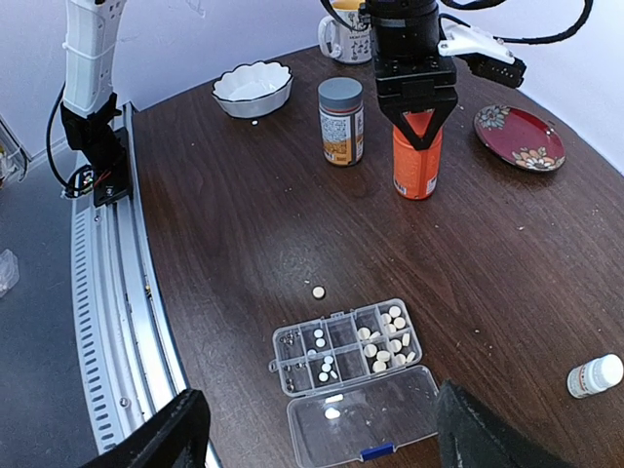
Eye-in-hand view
Operator: Estimate, in the real 3D scene, the distance from point (518, 59) to point (491, 280). Answer in cm.
Robot: 22.5 centimeters.
Operator: Checking: how far is point (491, 280) from my camera right now (cm)?
Robot: 32.1 centimeters.
Operator: Going by depth from the camera, is point (69, 198) the nearer one relative to point (341, 279)?
Robot: No.
Operator: Where along the depth axis is point (518, 59), counting from the camera (cm)?
Robot: 23.2 centimeters.
Operator: Point (139, 324) — depth (cm)?
Robot: 32.3 centimeters.
Operator: Could you estimate how far point (519, 361) is from the camera (cm)?
Robot: 26.7 centimeters.
Operator: What distance separates point (263, 195) from the camera (cm)?
Robot: 41.5 centimeters.
